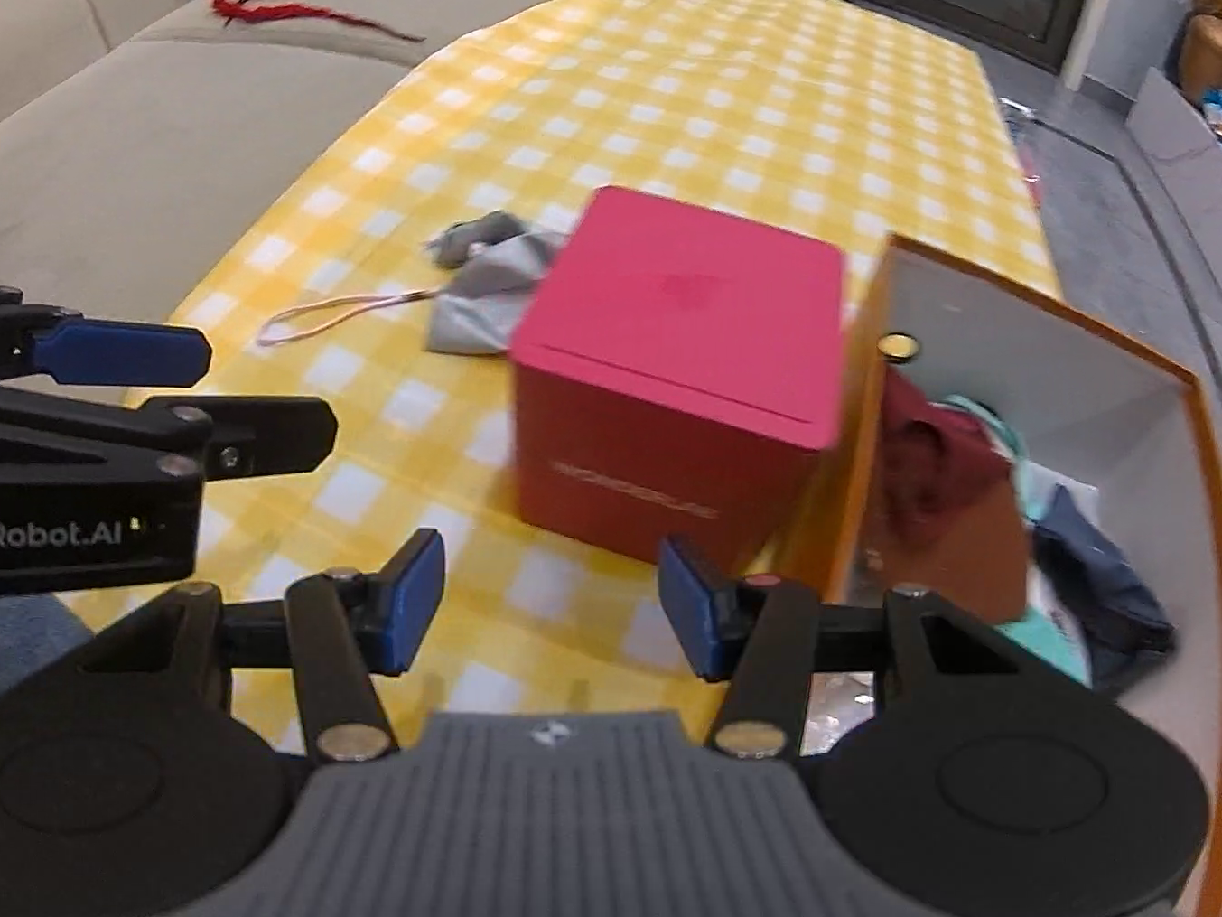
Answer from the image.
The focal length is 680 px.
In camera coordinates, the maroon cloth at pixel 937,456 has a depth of 0.251 meters.
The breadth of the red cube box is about 0.118 meters.
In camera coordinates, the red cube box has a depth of 0.240 meters.
